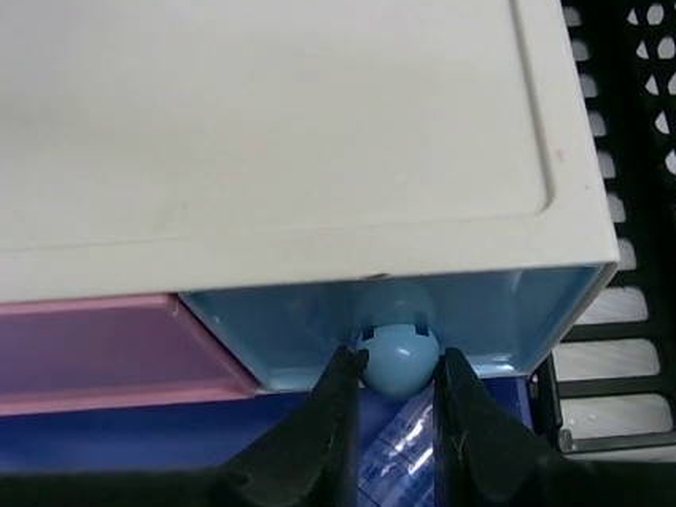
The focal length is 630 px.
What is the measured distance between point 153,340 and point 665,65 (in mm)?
263

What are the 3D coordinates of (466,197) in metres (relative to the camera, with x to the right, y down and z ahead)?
(0.023, -0.010, 0.111)

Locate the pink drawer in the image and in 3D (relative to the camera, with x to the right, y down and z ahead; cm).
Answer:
(61, 356), at (-5.8, 2.2, 13.7)

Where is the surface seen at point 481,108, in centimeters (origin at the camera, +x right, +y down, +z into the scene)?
(2.8, -2.8, 11.9)

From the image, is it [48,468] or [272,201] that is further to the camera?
[48,468]

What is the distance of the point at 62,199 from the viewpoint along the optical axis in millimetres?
117

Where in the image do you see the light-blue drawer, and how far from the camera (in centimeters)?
[522, 317], 12.8 centimeters

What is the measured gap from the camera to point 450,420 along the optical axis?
0.340 feet

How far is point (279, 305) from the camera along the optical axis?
0.116 metres

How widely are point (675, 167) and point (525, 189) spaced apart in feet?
0.698

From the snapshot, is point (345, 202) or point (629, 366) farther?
point (629, 366)

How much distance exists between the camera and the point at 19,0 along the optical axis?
5.51 inches

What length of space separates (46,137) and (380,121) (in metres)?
0.063

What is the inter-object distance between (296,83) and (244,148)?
0.70 inches

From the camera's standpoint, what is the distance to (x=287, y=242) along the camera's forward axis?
0.110 meters

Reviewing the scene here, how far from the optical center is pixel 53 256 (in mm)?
112

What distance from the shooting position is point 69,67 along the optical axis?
0.131 metres

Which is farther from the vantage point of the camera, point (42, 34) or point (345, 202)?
point (42, 34)

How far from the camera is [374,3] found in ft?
0.437
